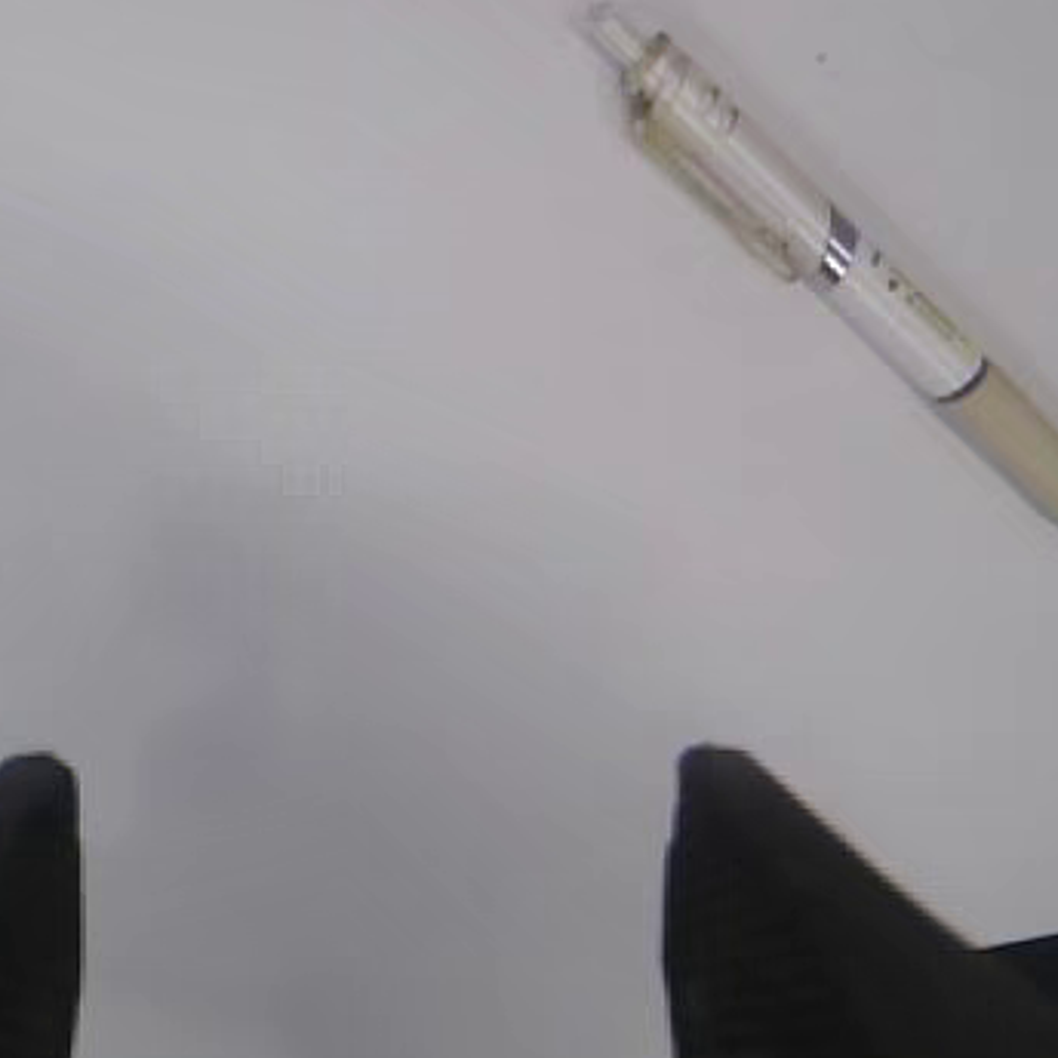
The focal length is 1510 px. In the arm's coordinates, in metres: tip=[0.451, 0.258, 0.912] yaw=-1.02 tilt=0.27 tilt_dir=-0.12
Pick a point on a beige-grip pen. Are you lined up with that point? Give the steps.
Beige-grip pen: at (693, 127)
Where the gripper would land: (224, 506)
Error right in the image ≈ 0.082 m
Error up in the image ≈ 0.066 m
Image right, in the arm's axes = (cos(yaw), sin(yaw)) = (cos(-1.02), sin(-1.02)) = (0.523, -0.852)
Image up, in the arm's axes = (-sin(yaw), cos(yaw)) = (0.852, 0.523)
Move = error right × image right + error up × image up = 0.082 × (0.523, -0.852) + 0.066 × (0.852, 0.523) = (0.099, -0.035) m
Goal = tip + move = (0.451, 0.258) + (0.099, -0.035) = (0.550, 0.223) m
Length of the move = √(0.099² + (-0.035)²) = 0.105 m
Lined up (within 0.02 m)? 0.105 ≥ 0.02, so no
